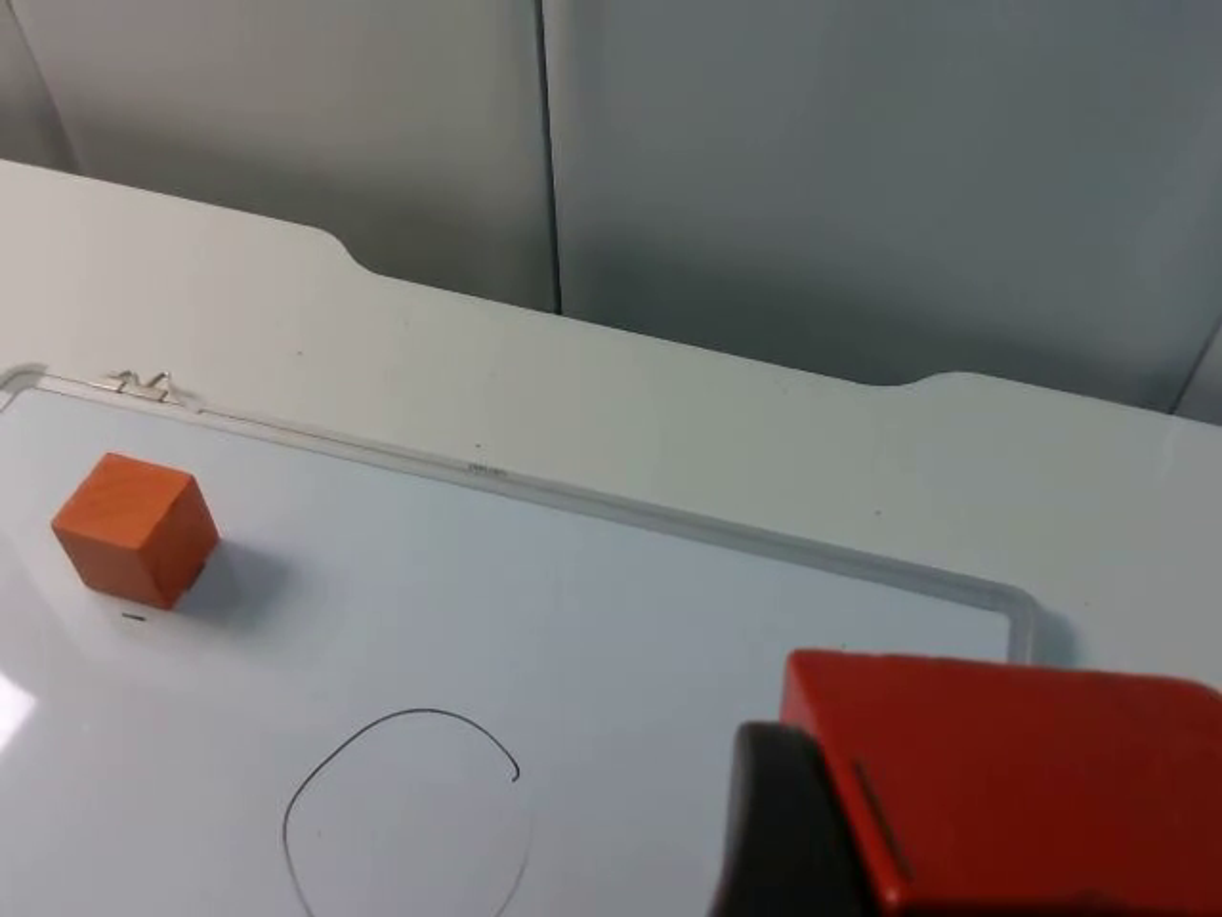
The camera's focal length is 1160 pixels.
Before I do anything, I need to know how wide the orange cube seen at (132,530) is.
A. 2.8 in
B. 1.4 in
A
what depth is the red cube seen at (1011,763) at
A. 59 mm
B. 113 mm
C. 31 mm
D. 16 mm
B
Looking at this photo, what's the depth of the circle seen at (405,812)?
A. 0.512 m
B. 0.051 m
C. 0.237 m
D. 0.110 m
A
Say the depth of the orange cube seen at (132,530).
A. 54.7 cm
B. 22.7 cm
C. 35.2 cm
A
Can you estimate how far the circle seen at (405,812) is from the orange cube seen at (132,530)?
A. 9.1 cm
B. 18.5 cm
B
